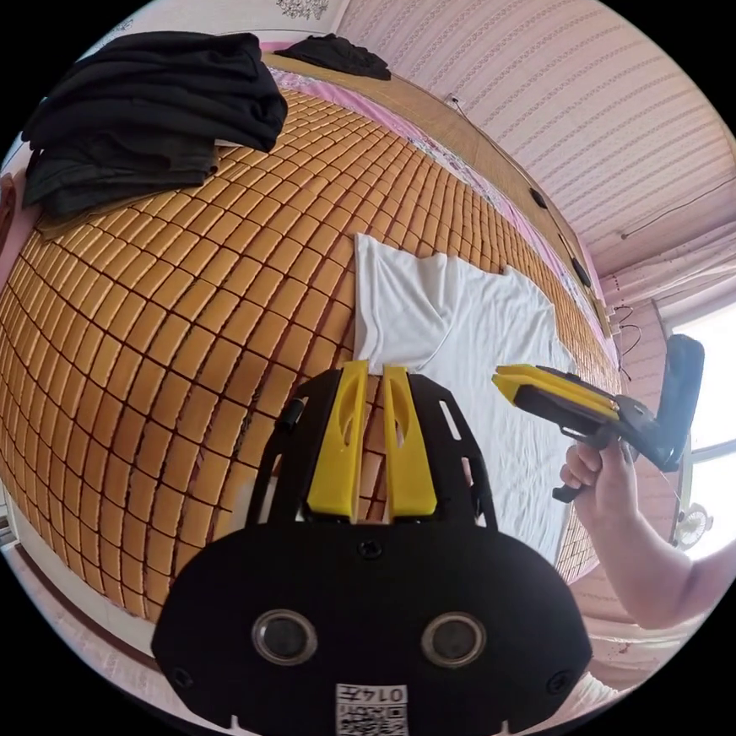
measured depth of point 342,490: 6.4 cm
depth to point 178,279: 16.2 cm
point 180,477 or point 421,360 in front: point 180,477
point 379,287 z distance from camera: 24.8 cm
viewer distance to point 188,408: 15.0 cm
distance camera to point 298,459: 7.2 cm
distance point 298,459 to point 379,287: 21.4 cm
